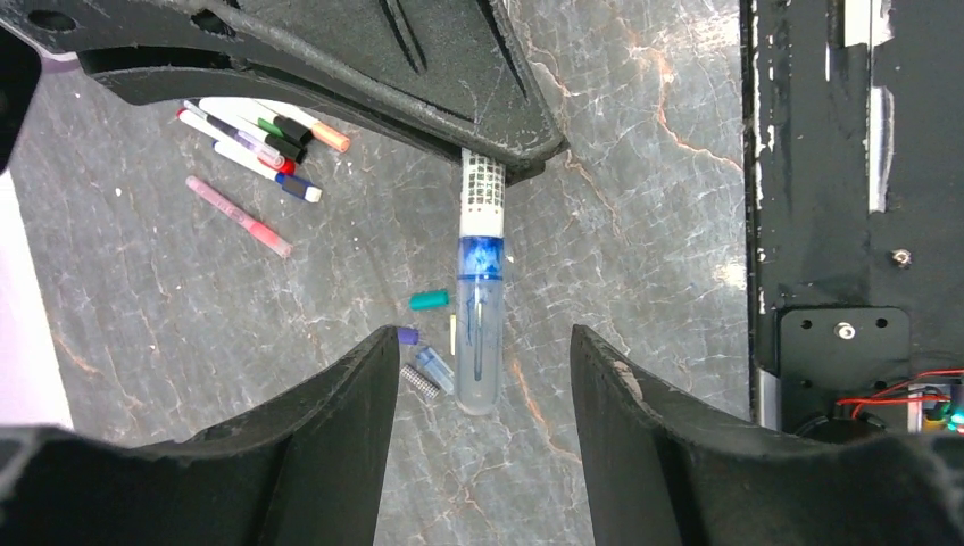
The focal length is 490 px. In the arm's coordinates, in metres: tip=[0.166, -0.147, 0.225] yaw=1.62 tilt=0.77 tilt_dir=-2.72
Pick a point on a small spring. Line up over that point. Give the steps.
Small spring: at (423, 386)
Spot straight below the gripper: (588, 250)
Error right in the picture ≈ -0.132 m
Error up in the picture ≈ -0.117 m
Picture right, in the arm's axes = (cos(yaw), sin(yaw)) = (cos(1.62), sin(1.62)) = (-0.049, 0.999)
Picture up, in the arm's axes = (-sin(yaw), cos(yaw)) = (-0.999, -0.049)
Move = error right * picture right + error up * picture up = -0.132 * (-0.049, 0.999) + (-0.117) * (-0.999, -0.049) = (0.123, -0.126) m
Target = tip + move = (0.166, -0.147) + (0.123, -0.126) = (0.289, -0.273) m
Distance to move = sqrt(0.123^2 + (-0.126)^2) = 0.176 m
Already lined up (within 0.02 m)? 0.176 >= 0.02, so no
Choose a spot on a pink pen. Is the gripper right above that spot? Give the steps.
Pink pen: at (263, 233)
Spot straight below the gripper: (588, 250)
Error right in the picture ≈ -0.274 m
Error up in the picture ≈ 0.008 m
Picture right, in the arm's axes = (cos(yaw), sin(yaw)) = (cos(1.62), sin(1.62)) = (-0.049, 0.999)
Picture up, in the arm's axes = (-sin(yaw), cos(yaw)) = (-0.999, -0.049)
Move = error right * picture right + error up * picture up = -0.274 * (-0.049, 0.999) + 0.008 * (-0.999, -0.049) = (0.005, -0.274) m
Target = tip + move = (0.166, -0.147) + (0.005, -0.274) = (0.171, -0.421) m
Distance to move = sqrt(0.005^2 + (-0.274)^2) = 0.274 m
Lined up (within 0.02 m)? 0.274 >= 0.02, so no
